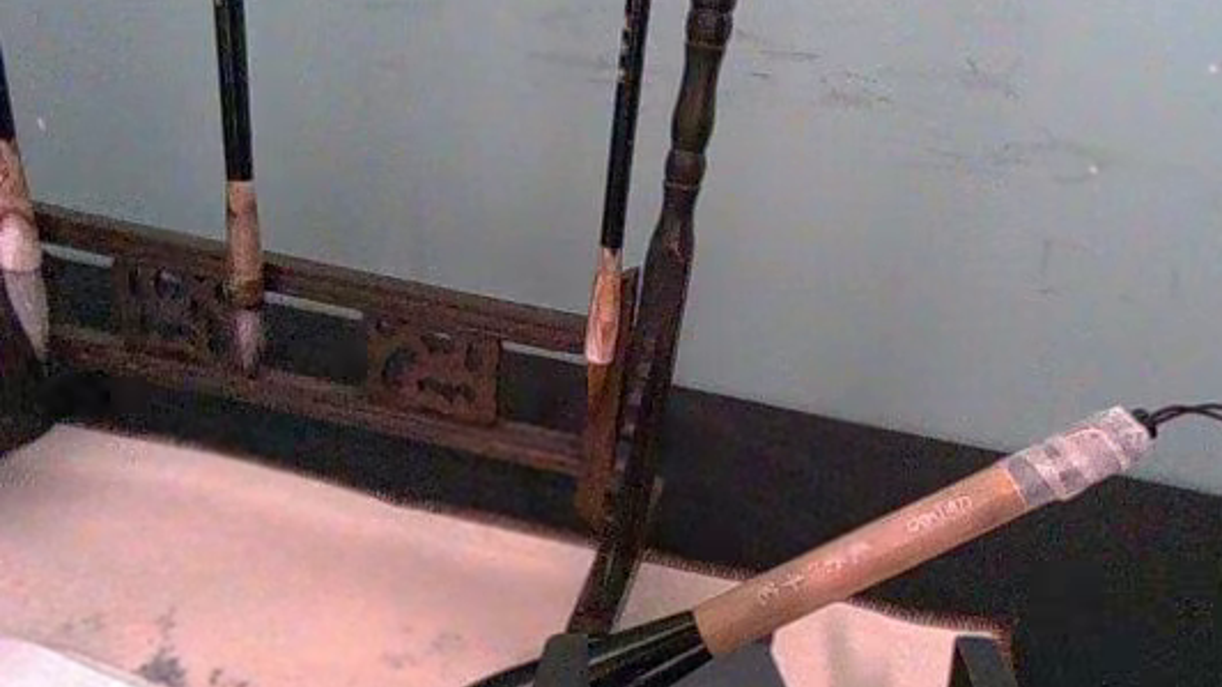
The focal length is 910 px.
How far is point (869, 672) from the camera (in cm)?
32.1
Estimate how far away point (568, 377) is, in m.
0.481
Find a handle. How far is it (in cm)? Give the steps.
Location: (1053, 469)
Edge pixels: (703, 638), (1144, 427)
Span in pixels = sqrt((1144 - 703)^2 + (638 - 427)^2) = 489 px
Physical span ≈ 11.3 cm
Depth = focal length * physical span / span in pixels = 910 * 11.3 / 489 = 21.0 cm
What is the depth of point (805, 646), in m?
0.327
